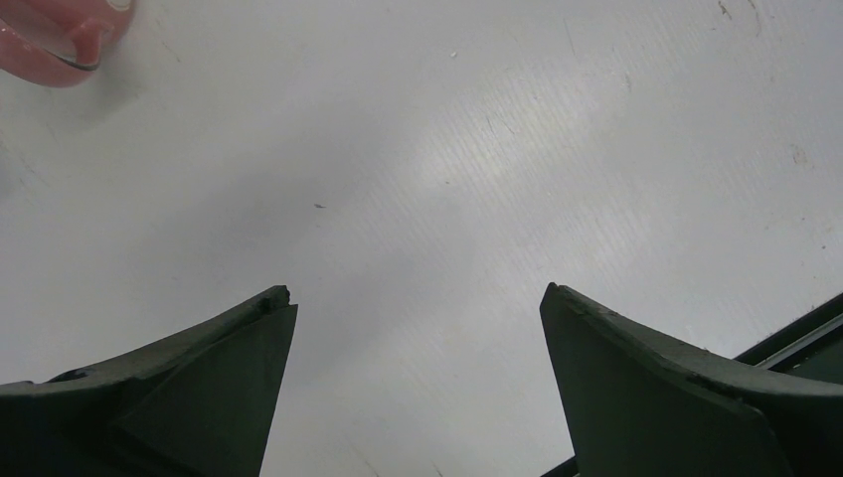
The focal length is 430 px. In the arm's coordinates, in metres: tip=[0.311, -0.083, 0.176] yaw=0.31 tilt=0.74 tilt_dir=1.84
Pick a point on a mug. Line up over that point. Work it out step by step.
Mug: at (57, 32)
Going straight down, the gripper lands at: (417, 236)
Error right in the picture: about -0.195 m
Error up in the picture: about 0.117 m
Picture right, in the arm's axes = (cos(yaw), sin(yaw)) = (cos(0.31), sin(0.31)) = (0.952, 0.305)
Picture up, in the arm's axes = (-sin(yaw), cos(yaw)) = (-0.305, 0.952)
Move = error right * picture right + error up * picture up = -0.195 * (0.952, 0.305) + 0.117 * (-0.305, 0.952) = (-0.221, 0.052) m
Goal = tip + move = (0.311, -0.083) + (-0.221, 0.052) = (0.090, -0.031) m
Distance to move = sqrt((-0.221)^2 + 0.052^2) = 0.227 m
Lined up before moving (within 0.02 m)? 0.227 >= 0.02, so no
